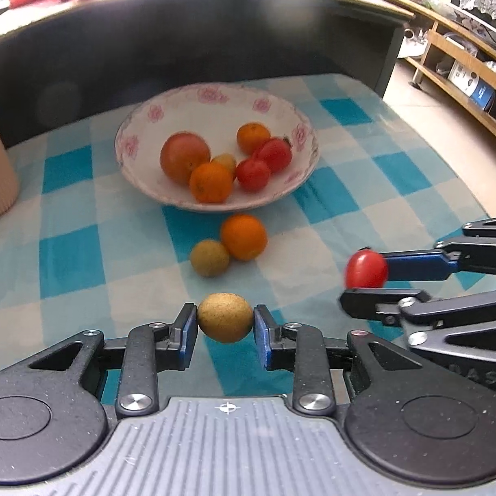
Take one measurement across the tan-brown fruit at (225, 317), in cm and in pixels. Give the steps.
Physical span ≈ 2.5 cm
Endpoints: (225, 292), (225, 343)
Apparent span = 343 - 292 = 51 px
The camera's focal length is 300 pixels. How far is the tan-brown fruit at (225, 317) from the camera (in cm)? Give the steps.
Distance from the camera = focal length × physical span / apparent span = 300 × 2.5 / 51 = 14.7 cm
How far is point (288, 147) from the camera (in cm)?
25.1
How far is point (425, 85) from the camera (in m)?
1.10
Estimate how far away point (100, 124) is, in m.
0.31
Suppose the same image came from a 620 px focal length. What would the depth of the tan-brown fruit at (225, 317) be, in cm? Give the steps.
Distance from the camera = focal length × physical span / apparent span = 620 × 2.5 / 51 = 30.4 cm
